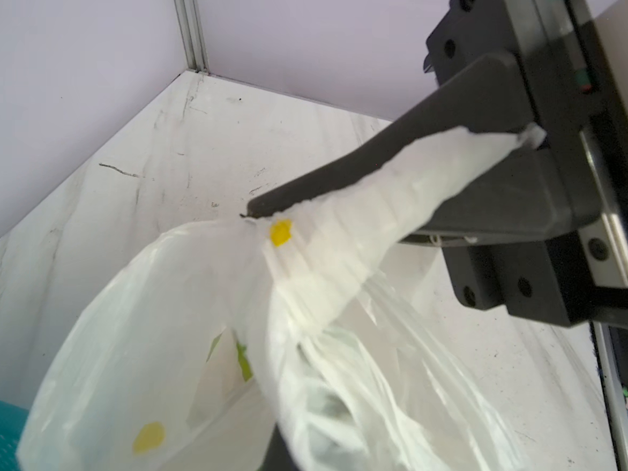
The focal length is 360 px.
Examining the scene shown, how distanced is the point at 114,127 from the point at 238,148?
221 mm

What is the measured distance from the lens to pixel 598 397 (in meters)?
0.391

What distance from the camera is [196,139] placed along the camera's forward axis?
22.92 inches

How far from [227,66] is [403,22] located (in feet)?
1.219

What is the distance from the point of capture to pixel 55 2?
1.443 feet

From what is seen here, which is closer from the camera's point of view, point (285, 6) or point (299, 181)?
point (299, 181)

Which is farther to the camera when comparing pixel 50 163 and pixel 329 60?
pixel 329 60

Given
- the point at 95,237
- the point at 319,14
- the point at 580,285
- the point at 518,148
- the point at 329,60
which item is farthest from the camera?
the point at 329,60

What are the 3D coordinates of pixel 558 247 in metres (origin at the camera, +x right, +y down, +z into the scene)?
(0.074, 0.003, 0.111)

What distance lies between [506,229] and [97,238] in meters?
0.494

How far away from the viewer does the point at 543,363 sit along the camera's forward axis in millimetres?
407

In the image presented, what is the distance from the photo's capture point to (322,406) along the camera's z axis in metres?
0.076

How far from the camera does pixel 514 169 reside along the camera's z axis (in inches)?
3.48

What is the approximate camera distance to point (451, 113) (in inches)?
3.60

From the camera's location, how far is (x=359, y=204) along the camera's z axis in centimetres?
8.1

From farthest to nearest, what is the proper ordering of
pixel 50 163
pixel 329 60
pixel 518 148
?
pixel 329 60, pixel 50 163, pixel 518 148

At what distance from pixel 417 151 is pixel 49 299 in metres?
0.468

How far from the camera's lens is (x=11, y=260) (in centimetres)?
43.8

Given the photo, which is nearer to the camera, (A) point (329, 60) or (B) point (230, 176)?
(B) point (230, 176)

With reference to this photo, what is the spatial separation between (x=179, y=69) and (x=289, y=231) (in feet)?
2.486

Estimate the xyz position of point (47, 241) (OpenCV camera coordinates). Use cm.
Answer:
(-33.6, 0.5, 45.5)

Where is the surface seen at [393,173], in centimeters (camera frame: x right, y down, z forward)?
(1.8, -1.4, 8.2)
